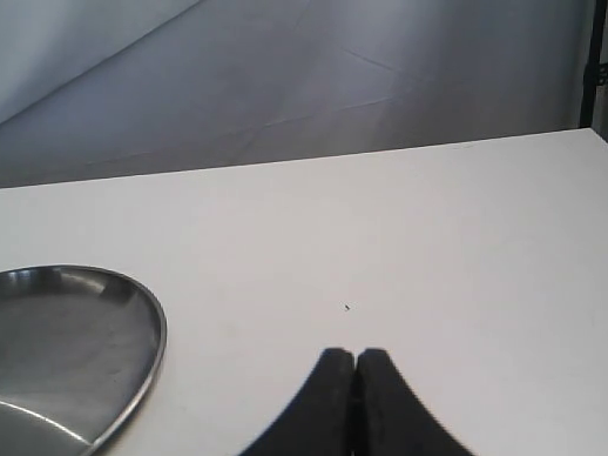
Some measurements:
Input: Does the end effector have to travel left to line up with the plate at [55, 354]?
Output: Yes
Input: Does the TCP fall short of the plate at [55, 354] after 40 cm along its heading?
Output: No
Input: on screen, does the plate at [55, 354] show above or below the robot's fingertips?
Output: Above
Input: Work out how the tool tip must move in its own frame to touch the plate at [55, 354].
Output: Left: 20.1 cm, then down: 13.0 cm, then forward: 25.8 cm
